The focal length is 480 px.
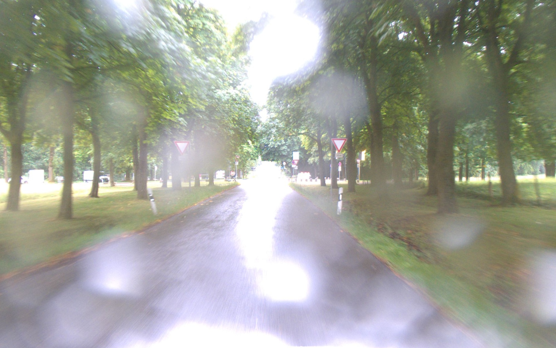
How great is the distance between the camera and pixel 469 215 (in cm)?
1580

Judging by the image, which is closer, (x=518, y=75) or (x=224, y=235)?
(x=224, y=235)

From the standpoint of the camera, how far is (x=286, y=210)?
18.4 metres

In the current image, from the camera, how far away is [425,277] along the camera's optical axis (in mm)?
6975

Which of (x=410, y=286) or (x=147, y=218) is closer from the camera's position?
(x=410, y=286)

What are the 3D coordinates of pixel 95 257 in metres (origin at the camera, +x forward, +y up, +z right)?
(9.12, -1.50, -3.47)

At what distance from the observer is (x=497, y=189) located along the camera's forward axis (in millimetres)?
26010

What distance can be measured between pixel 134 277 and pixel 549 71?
15.9 m

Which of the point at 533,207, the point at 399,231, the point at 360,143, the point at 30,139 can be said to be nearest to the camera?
the point at 399,231

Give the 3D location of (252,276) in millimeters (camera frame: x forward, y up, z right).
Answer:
(6961, -1415, -367)

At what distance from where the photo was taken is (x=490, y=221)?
574 inches

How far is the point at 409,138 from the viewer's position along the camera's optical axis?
38019mm

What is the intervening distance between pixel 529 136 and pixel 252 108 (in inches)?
1002

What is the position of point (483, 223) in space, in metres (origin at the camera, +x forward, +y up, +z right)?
(13.97, -1.37, 6.02)

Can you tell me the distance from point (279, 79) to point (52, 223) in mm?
13932

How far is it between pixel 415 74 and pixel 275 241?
14413 millimetres

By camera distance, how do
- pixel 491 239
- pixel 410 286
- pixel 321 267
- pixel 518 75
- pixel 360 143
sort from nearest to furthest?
1. pixel 410 286
2. pixel 321 267
3. pixel 491 239
4. pixel 518 75
5. pixel 360 143

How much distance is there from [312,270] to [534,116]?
19648 millimetres

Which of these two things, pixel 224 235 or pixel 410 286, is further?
pixel 224 235

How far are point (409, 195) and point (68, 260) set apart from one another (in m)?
23.8

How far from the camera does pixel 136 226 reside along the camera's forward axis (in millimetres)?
13492

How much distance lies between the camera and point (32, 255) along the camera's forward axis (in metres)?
8.86

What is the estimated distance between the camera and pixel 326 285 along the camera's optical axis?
645cm
